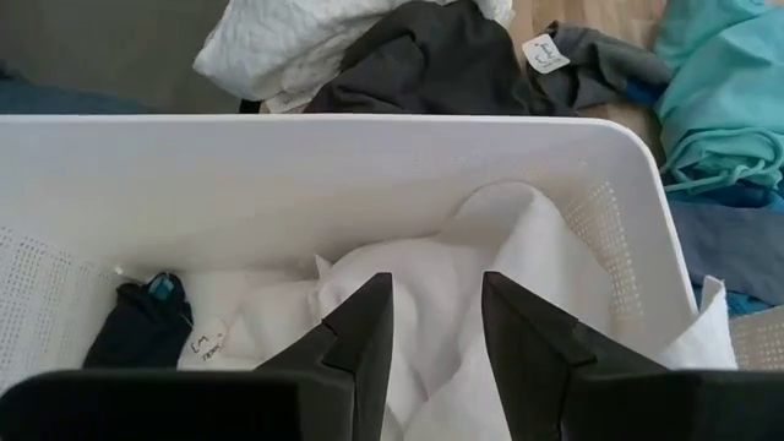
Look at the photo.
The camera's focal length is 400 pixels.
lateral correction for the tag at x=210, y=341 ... Left.
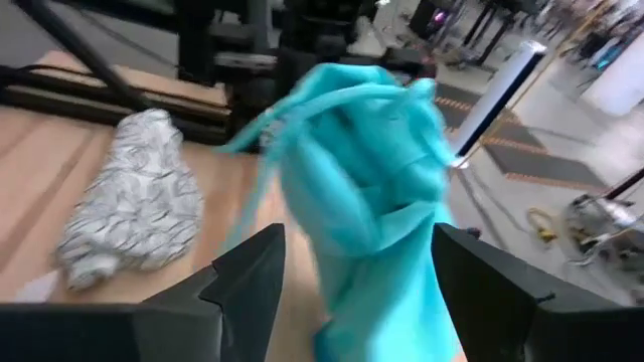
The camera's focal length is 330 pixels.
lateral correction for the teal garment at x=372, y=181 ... Right.
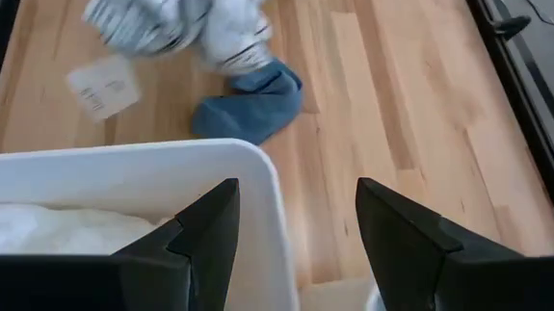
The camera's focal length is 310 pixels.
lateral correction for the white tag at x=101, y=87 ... Left.
